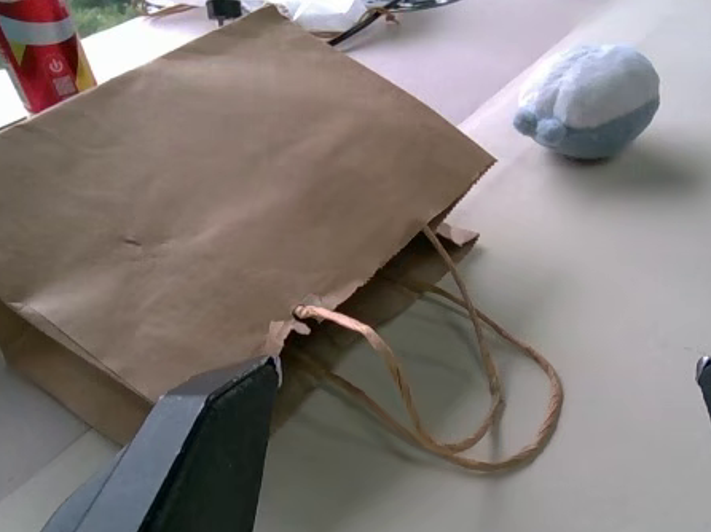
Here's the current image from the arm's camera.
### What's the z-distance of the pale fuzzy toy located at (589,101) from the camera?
About 35.9 centimeters.

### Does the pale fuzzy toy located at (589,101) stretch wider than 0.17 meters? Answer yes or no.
No.

